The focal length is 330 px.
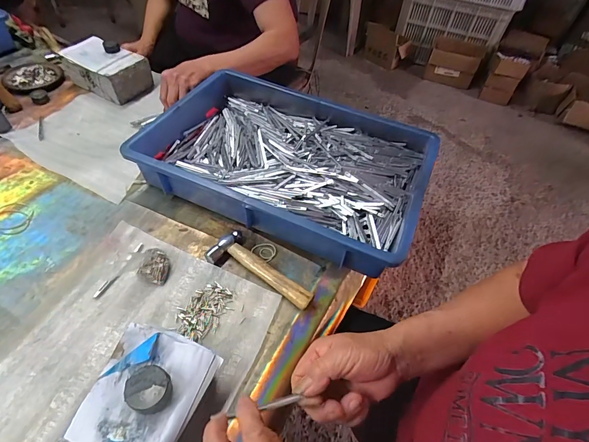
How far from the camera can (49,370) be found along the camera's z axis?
1.145ft

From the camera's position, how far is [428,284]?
1042mm

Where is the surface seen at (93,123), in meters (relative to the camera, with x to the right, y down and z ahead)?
(-0.380, -0.184, 0.619)

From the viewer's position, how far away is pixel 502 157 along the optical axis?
1357 mm

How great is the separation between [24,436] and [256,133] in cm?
48.6

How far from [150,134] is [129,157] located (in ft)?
0.20

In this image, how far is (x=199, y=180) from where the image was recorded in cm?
45.2

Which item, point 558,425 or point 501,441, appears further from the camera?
point 501,441

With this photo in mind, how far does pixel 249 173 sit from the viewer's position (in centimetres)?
52.1

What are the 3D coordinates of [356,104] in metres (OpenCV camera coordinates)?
(0.310, -0.584, 1.664)

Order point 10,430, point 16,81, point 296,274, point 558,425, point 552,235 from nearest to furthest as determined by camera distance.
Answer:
point 558,425 → point 10,430 → point 296,274 → point 16,81 → point 552,235

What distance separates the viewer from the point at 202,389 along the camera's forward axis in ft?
1.08

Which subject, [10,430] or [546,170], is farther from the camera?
[546,170]

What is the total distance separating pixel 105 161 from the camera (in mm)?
542

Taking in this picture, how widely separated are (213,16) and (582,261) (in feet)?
2.82

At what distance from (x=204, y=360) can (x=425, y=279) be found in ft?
2.88

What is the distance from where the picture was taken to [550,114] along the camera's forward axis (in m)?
1.47

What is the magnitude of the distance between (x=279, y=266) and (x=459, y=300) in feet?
0.75

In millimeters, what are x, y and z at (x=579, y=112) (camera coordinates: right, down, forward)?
(1167, -446, 1374)

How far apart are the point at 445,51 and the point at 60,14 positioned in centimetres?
208.3

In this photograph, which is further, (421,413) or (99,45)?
(99,45)

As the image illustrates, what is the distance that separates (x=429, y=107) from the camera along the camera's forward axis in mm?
1598

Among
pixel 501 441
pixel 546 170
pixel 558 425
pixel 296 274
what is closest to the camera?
pixel 558 425
